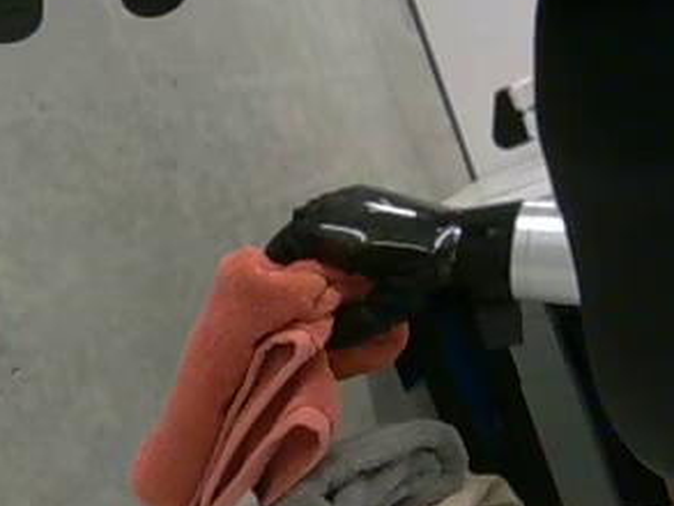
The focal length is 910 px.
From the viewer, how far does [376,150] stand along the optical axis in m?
2.155

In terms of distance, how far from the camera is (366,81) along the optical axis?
88.09 inches

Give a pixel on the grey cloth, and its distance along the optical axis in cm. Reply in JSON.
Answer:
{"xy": [350, 500], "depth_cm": 58.0}

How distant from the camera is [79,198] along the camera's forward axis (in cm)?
111.9

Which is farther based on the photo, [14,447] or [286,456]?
[14,447]

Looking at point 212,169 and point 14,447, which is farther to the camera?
point 212,169

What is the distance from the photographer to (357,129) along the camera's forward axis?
208.8 centimetres

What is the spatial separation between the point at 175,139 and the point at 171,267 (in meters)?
0.228

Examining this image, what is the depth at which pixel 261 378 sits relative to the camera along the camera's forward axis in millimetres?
561

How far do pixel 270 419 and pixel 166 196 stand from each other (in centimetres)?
79.3

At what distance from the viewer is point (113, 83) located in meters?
1.272

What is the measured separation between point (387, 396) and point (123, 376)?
813 mm

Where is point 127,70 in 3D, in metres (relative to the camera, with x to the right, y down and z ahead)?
(-0.304, -0.265, 1.314)

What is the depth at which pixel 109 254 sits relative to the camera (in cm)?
113.7

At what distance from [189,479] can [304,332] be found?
0.433 ft

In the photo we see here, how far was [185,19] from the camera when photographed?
1521 millimetres

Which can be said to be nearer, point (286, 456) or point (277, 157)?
point (286, 456)

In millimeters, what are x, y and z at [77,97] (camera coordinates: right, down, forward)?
(-342, -206, 1182)
